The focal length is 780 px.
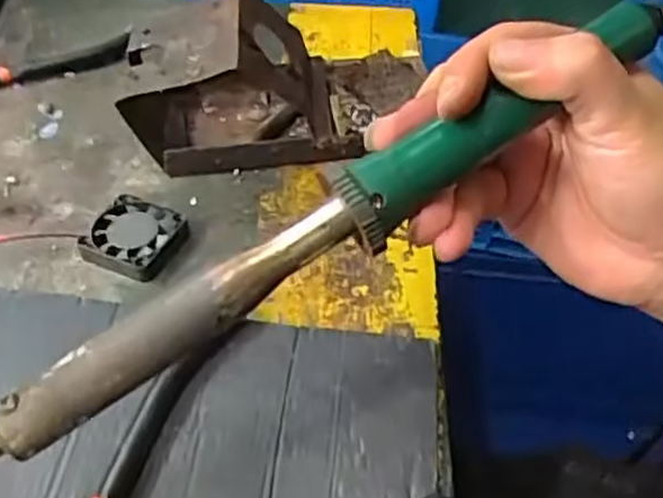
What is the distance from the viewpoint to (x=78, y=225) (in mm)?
408

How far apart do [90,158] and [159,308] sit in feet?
0.749

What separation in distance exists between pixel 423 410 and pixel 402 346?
0.033 m

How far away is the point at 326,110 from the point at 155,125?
0.351 feet

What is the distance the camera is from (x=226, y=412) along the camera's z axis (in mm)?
338

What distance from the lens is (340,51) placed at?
1.714 feet

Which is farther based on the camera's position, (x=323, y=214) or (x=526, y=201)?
(x=526, y=201)

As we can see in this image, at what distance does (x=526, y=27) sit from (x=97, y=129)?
0.281m

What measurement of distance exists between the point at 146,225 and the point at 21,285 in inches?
2.48

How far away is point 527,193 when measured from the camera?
30.3 centimetres

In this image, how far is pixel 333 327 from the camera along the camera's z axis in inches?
14.59

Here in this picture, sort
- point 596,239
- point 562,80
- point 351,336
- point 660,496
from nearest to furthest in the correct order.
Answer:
point 562,80
point 596,239
point 351,336
point 660,496

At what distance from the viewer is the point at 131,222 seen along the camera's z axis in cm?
39.7

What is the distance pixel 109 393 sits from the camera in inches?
9.43

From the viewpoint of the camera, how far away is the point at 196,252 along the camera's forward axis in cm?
39.5

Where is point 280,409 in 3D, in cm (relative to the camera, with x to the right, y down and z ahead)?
(-2.1, 6.7, 33.5)

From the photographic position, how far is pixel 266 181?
1.427 feet

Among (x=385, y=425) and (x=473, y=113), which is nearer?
(x=473, y=113)

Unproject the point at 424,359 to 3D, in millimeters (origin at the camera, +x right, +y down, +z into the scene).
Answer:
(42, 50, 354)

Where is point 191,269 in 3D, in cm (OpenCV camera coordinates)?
(-6.7, 1.0, 38.6)

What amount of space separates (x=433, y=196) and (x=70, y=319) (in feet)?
0.631

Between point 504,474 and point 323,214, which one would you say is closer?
point 323,214

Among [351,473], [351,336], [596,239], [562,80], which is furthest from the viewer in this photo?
[351,336]
